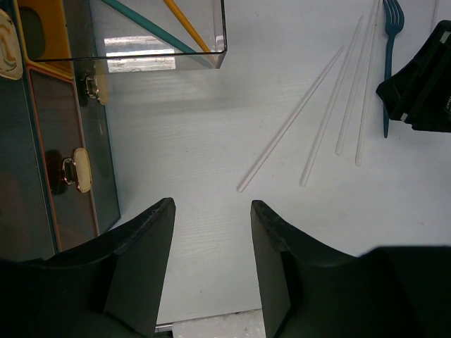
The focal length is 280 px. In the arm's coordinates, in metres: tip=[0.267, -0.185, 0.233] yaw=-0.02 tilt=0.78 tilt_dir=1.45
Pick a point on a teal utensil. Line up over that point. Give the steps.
Teal utensil: at (151, 27)
Where the gripper would land: (203, 168)
Offset right in the image ≈ -0.049 m
Offset up in the image ≈ 0.140 m
Image right, in the arm's axes = (cos(yaw), sin(yaw)) = (cos(-0.02), sin(-0.02)) = (1.000, -0.020)
Image up, in the arm's axes = (-sin(yaw), cos(yaw)) = (0.020, 1.000)
Move = offset right · image right + offset up · image up = -0.049 · (1.000, -0.020) + 0.140 · (0.020, 1.000) = (-0.046, 0.141) m
Target = tip + move = (0.267, -0.185) + (-0.046, 0.141) = (0.221, -0.044) m
Distance to move = √((-0.046)² + 0.141²) = 0.148 m
Lined up before moving (within 0.02 m)? 0.148 ≥ 0.02, so no
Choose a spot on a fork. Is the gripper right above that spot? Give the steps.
Fork: at (392, 42)
Where the gripper would land: (203, 168)
Offset right in the image ≈ 0.246 m
Offset up in the image ≈ 0.165 m
Image right, in the arm's axes = (cos(yaw), sin(yaw)) = (cos(-0.02), sin(-0.02)) = (1.000, -0.020)
Image up, in the arm's axes = (-sin(yaw), cos(yaw)) = (0.020, 1.000)
Move = offset right · image right + offset up · image up = 0.246 · (1.000, -0.020) + 0.165 · (0.020, 1.000) = (0.249, 0.160) m
Target = tip + move = (0.267, -0.185) + (0.249, 0.160) = (0.516, -0.025) m
Distance to move = √(0.249² + 0.160²) = 0.296 m
Lined up (within 0.02 m)? 0.296 ≥ 0.02, so no
